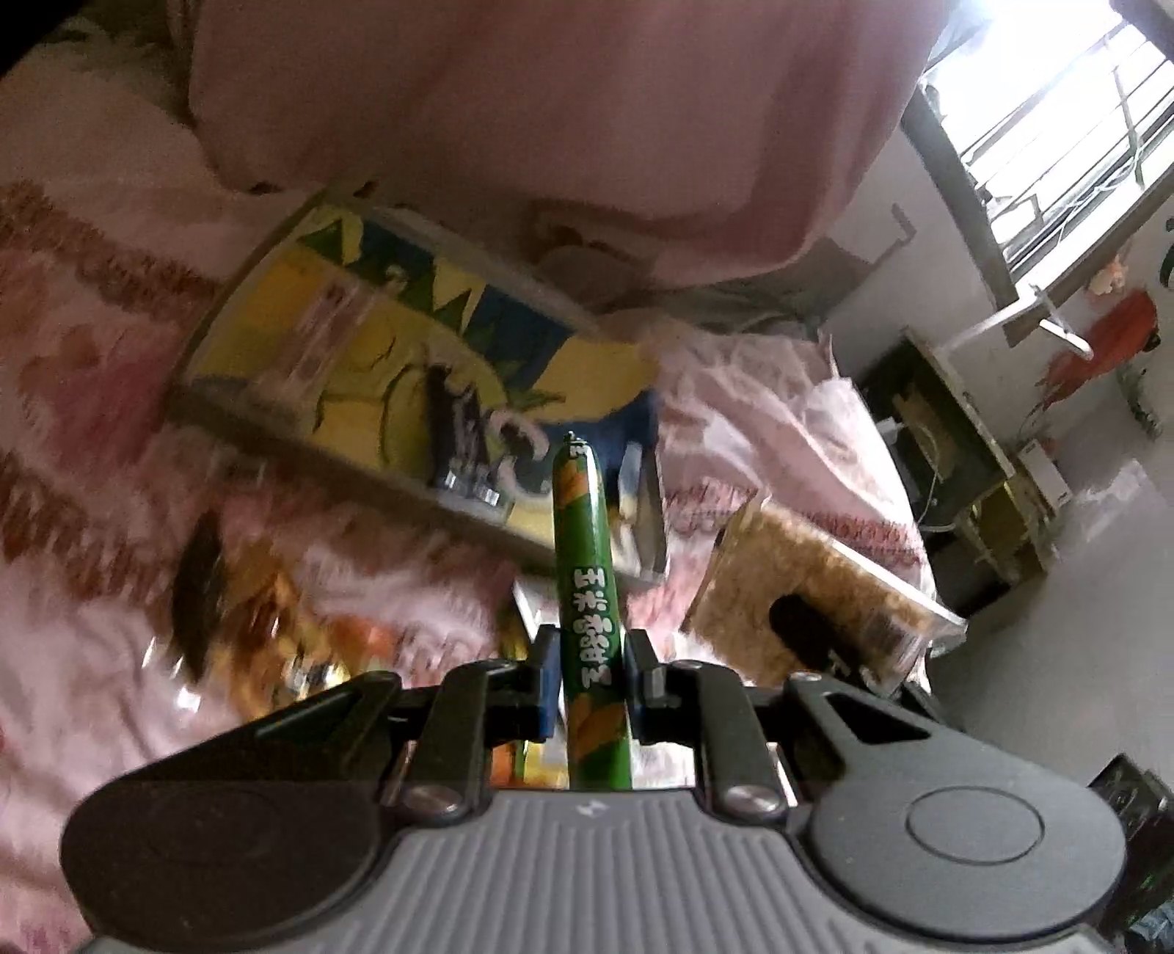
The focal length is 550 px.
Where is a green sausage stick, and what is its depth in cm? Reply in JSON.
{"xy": [584, 558], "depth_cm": 15.5}
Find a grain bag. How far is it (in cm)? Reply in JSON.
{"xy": [808, 588], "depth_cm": 20.3}
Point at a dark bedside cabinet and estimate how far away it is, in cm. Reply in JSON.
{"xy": [947, 441], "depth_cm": 88.3}
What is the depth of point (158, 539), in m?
0.21
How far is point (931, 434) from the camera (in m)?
0.90
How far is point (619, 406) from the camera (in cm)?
51.1
